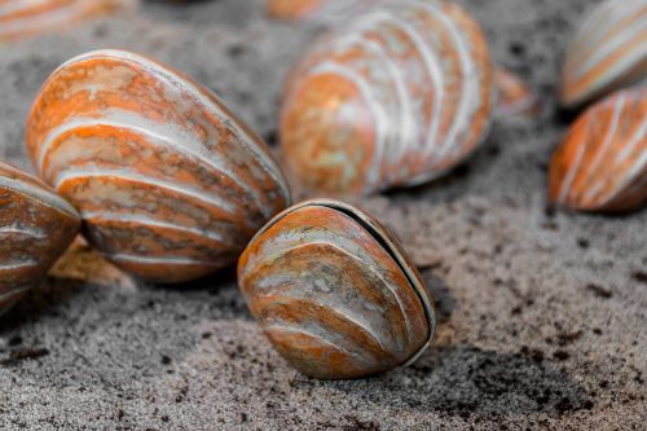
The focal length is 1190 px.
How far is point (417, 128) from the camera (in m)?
0.274
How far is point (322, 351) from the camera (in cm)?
21.1
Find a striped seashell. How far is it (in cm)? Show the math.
Location: (153, 165)
Edges: (44, 84), (249, 237)
Span in the image = √((249 − 44)² + (237 − 84)²) = 256 px
Actual span ≈ 4.8 cm
Depth = focal length × actual span ÷ span in the image = 1190 × 4.8 ÷ 256 = 22.3 cm
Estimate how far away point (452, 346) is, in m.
0.227
